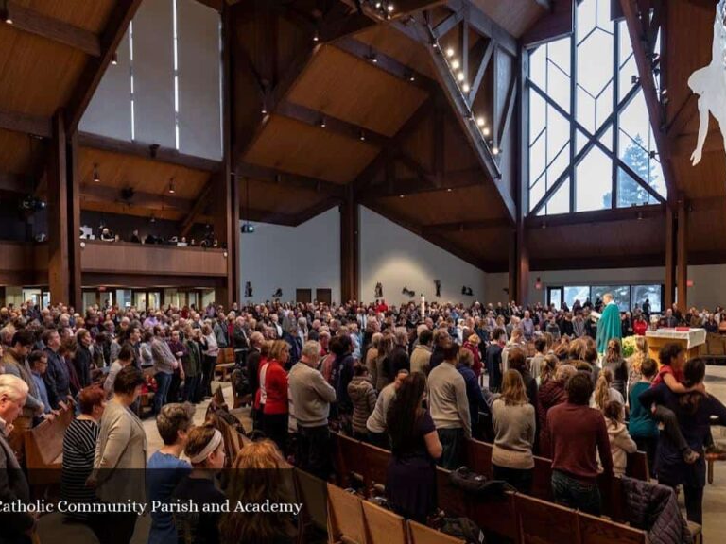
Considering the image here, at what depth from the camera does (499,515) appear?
3078 millimetres

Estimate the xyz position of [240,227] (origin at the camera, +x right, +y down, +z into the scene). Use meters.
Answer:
(-3.88, -1.42, 17.91)

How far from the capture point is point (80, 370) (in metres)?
6.32

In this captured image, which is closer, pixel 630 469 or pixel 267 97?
pixel 630 469

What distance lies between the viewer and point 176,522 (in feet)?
7.66

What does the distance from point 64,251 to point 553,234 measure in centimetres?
1496

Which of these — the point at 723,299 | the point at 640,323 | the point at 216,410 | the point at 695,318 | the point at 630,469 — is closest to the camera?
the point at 630,469

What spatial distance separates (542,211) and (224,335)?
12705 millimetres

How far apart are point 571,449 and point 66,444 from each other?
271 centimetres

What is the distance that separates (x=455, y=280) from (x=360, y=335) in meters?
11.9

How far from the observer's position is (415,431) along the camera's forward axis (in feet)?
9.13

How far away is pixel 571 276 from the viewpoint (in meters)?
20.4

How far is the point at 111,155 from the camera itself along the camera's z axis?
570 inches

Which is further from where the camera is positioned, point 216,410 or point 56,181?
point 56,181

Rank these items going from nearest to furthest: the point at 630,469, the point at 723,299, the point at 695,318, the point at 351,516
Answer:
the point at 351,516 → the point at 630,469 → the point at 695,318 → the point at 723,299

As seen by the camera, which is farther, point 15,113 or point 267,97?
point 267,97

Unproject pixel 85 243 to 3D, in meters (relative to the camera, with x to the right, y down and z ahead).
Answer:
(-6.81, -0.71, 13.85)

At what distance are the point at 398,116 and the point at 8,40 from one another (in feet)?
37.2

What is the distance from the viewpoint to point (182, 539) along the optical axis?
92.4 inches

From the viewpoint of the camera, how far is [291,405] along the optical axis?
173 inches

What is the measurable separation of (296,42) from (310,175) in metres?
4.85

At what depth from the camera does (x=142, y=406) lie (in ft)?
24.5

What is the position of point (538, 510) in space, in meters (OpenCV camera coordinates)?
(0.86, 1.17, 2.78)
